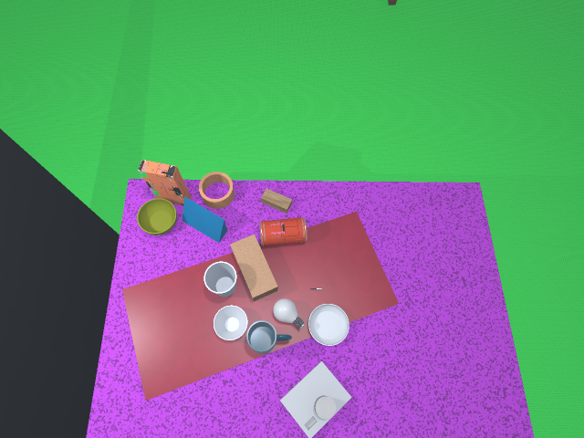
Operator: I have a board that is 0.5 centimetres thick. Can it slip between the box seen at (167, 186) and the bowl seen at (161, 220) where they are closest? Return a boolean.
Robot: true
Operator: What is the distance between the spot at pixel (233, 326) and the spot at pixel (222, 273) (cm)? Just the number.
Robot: 13.5
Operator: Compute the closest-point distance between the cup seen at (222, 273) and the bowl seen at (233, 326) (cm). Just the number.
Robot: 2.7
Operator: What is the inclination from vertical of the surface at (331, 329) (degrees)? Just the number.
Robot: 90
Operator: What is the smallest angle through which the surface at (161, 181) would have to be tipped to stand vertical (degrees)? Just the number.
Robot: 0
